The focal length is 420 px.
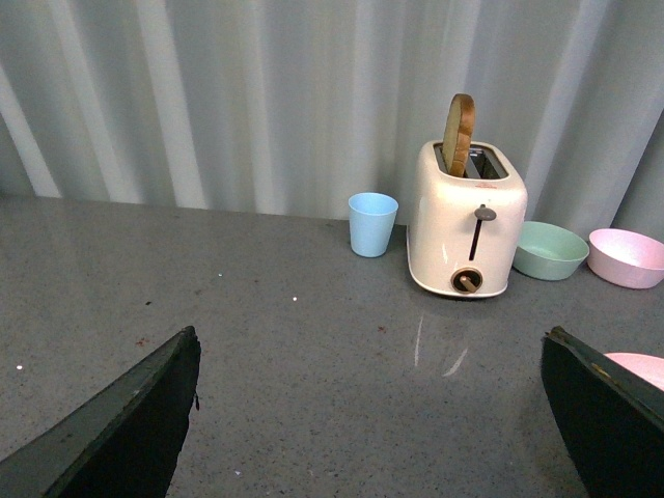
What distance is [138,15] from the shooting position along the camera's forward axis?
2.003 feet

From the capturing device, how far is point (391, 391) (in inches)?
16.91

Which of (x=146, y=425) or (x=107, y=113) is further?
(x=107, y=113)

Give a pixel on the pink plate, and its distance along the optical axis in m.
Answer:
[643, 365], 0.433 m

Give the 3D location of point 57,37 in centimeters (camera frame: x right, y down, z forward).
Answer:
(-43.4, -34.4, 65.0)

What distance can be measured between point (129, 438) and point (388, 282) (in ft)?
1.78

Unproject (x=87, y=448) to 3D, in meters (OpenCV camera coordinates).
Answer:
(-0.036, 0.029, 0.061)

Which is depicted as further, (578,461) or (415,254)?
(415,254)

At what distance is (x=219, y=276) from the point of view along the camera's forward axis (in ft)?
1.97

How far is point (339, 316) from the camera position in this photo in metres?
0.53

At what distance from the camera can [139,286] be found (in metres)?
0.57

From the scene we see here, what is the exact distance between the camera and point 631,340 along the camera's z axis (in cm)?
51.1

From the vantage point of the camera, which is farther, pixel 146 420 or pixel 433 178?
pixel 433 178

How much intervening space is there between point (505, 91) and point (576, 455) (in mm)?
681

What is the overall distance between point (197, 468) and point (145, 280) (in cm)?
31.2

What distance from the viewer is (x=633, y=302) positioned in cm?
58.1

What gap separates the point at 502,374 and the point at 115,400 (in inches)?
18.12

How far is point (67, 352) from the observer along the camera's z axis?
46.3 cm
